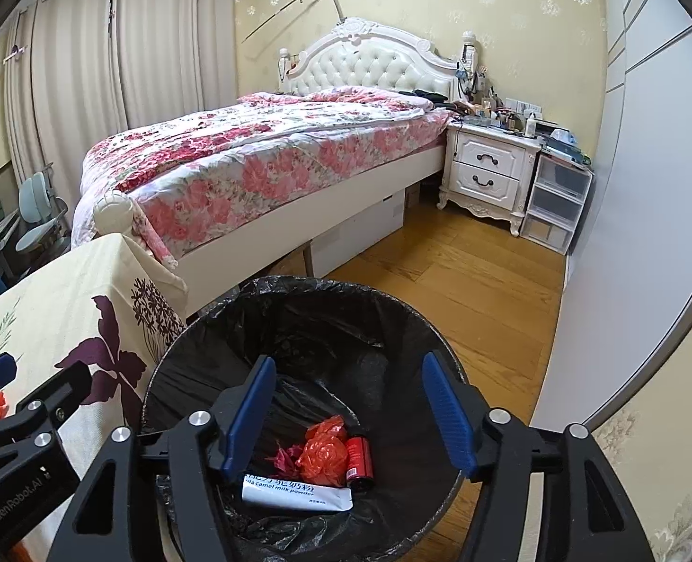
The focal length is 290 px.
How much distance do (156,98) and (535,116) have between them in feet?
10.277

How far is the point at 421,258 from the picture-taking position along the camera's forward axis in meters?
1.317

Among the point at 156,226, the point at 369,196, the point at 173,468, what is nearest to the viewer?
the point at 173,468

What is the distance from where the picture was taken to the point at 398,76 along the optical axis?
5.575ft

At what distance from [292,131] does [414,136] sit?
26.58 inches

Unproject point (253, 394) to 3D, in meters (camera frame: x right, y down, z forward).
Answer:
(-0.031, 0.038, 0.090)

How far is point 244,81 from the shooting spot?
2.580m

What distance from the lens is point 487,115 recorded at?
1406mm

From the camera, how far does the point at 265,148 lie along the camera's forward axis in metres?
0.696

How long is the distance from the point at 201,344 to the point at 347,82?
7.851ft

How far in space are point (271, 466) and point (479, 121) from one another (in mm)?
1767

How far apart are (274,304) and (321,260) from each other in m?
0.864

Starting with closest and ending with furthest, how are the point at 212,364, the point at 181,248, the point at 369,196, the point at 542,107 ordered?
the point at 212,364 < the point at 181,248 < the point at 369,196 < the point at 542,107

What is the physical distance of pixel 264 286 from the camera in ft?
0.950

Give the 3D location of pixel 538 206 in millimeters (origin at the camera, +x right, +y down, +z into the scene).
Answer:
(1073, -423, 1331)

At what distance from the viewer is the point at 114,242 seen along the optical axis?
27.2 centimetres

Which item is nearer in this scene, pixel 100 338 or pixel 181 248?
pixel 100 338

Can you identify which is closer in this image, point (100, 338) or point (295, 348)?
point (100, 338)

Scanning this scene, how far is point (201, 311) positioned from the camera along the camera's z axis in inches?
29.73

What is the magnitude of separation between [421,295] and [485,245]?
1.896ft

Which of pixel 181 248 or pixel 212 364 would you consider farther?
pixel 181 248

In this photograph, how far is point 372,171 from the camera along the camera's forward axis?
108.7 centimetres

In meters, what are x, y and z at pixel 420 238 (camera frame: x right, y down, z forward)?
(0.380, -0.220, 1.455)
